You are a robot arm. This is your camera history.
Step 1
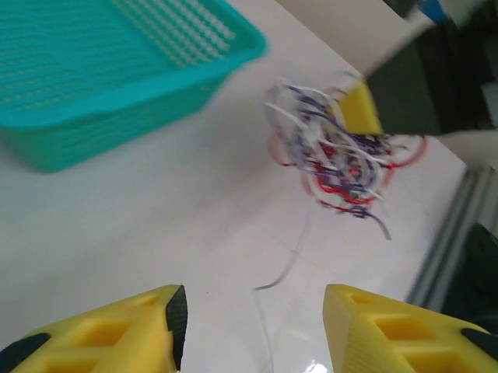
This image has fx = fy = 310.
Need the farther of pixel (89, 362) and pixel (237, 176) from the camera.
It would be pixel (237, 176).
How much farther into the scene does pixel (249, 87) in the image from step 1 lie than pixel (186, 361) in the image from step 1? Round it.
Pixel (249, 87) in the image from step 1 is farther by 22 centimeters.
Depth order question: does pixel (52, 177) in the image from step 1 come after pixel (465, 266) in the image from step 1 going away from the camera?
No.
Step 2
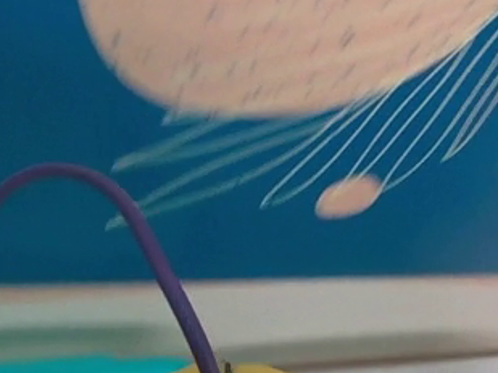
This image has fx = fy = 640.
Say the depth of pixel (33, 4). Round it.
Around 21 centimeters.
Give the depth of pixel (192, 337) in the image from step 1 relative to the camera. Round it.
The depth is 23 centimeters.
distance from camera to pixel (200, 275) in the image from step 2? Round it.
Roughly 38 centimeters.
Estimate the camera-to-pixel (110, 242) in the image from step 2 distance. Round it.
Looks like 34 centimeters.
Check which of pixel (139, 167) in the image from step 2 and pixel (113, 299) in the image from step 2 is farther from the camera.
Pixel (113, 299) in the image from step 2 is deeper.
